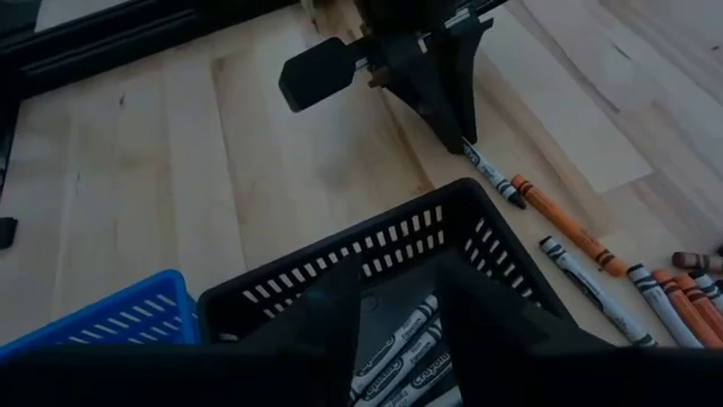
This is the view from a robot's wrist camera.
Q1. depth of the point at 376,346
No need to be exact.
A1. 207 mm.

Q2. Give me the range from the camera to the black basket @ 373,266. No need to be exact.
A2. 212 mm.

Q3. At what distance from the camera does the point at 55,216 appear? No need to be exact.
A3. 289 mm.

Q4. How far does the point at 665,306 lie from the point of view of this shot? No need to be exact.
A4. 191 mm.

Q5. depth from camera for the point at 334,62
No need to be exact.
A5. 200 mm.

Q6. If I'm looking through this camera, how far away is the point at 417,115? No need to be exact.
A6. 285 mm.

